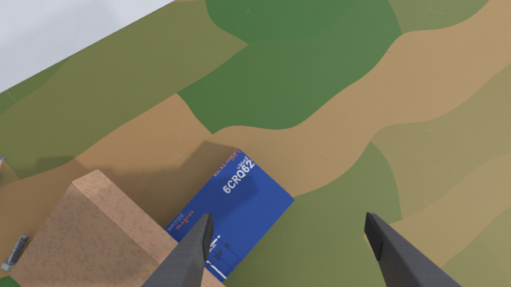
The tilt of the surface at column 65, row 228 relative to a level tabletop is 23°.
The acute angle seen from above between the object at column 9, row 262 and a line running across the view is 64°.
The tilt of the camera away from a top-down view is 2°.
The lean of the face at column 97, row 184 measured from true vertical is 23°.
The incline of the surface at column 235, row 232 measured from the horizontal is 0°.
